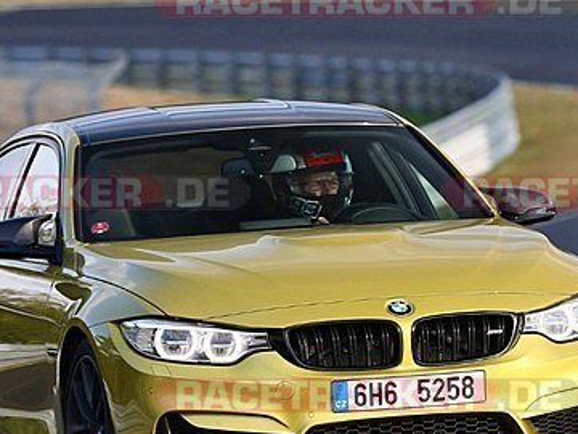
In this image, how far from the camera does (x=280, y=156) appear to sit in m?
9.97

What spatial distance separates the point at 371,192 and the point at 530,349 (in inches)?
54.0

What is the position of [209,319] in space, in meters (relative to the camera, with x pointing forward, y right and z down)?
(8.83, -0.26, 0.33)

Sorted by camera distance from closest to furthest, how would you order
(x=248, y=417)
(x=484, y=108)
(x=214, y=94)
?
(x=248, y=417) → (x=484, y=108) → (x=214, y=94)

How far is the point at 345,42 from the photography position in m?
44.2

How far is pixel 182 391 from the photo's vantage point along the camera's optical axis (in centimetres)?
880

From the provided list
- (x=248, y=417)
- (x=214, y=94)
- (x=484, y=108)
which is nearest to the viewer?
(x=248, y=417)

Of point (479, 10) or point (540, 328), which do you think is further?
point (479, 10)

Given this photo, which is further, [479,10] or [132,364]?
[479,10]

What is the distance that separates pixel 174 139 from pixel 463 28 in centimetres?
3572

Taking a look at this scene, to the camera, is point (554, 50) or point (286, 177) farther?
point (554, 50)

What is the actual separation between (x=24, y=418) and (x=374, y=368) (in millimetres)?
1787

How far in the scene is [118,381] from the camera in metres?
8.93

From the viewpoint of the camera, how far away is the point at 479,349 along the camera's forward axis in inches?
351

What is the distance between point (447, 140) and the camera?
99.2 feet

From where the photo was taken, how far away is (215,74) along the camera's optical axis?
1648 inches

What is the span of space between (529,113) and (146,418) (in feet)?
91.3

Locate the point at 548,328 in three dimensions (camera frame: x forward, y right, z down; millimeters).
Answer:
(9010, 869, 374)

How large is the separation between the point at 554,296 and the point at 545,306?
0.08m

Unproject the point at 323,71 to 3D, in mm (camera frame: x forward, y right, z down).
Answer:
(39234, 503, -2114)

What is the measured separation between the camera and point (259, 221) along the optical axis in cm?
978

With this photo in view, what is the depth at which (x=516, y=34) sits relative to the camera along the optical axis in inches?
1747

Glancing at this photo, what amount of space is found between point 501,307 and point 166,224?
1.47m
